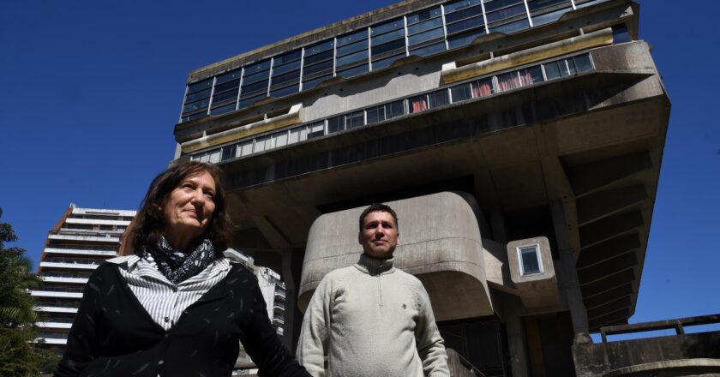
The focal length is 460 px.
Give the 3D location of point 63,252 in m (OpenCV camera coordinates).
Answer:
(-48.93, 10.52, 75.44)

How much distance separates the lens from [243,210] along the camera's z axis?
23.4 meters

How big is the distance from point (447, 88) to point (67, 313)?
7085 cm

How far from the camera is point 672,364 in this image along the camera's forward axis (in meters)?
8.58

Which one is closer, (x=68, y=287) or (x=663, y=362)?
(x=663, y=362)

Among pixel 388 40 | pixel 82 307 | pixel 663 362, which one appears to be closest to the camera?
pixel 82 307

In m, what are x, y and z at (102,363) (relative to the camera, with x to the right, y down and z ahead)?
(-0.95, 0.64, 1.68)

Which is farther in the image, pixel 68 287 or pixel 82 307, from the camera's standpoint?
pixel 68 287

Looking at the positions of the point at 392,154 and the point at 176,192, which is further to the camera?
the point at 392,154

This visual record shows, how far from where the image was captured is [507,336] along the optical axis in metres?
20.1

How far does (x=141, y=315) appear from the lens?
5.76 feet

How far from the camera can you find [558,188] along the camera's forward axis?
68.7 ft

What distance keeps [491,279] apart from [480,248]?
144cm

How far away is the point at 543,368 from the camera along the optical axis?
72.6ft

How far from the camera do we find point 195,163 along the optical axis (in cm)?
240

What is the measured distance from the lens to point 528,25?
21.4 meters

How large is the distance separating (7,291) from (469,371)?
67.2ft

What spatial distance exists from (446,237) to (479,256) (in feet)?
5.42

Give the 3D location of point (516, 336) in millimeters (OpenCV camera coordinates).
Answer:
(6651, 6287, 19469)

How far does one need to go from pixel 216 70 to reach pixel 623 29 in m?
22.0

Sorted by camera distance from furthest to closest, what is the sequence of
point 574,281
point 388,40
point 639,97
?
1. point 388,40
2. point 574,281
3. point 639,97

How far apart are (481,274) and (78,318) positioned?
1635 centimetres

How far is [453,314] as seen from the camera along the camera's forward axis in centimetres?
1819
